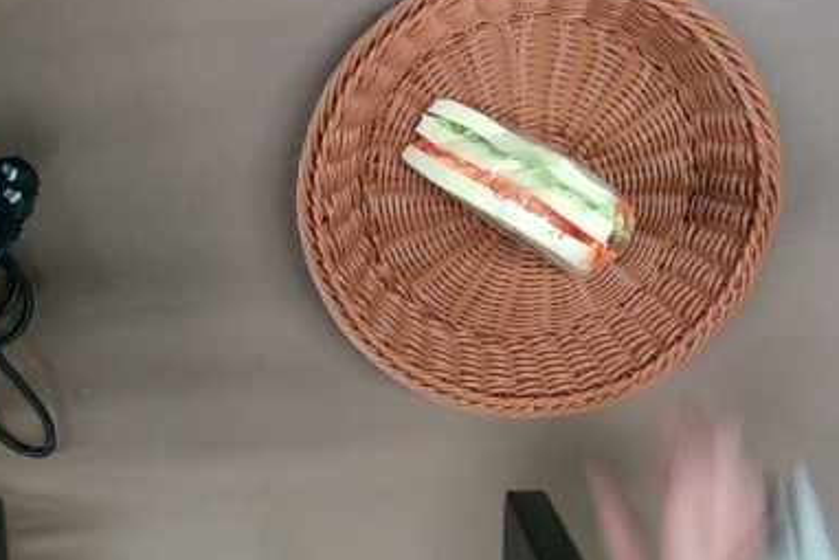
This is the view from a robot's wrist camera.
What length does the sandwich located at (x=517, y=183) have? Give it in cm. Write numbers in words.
Fourteen centimetres.
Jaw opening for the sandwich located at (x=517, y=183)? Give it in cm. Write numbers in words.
Five centimetres.
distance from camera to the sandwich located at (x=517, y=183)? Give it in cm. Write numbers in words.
Forty-eight centimetres.
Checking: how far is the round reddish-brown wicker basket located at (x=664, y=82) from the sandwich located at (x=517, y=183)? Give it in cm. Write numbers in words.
Fourteen centimetres.
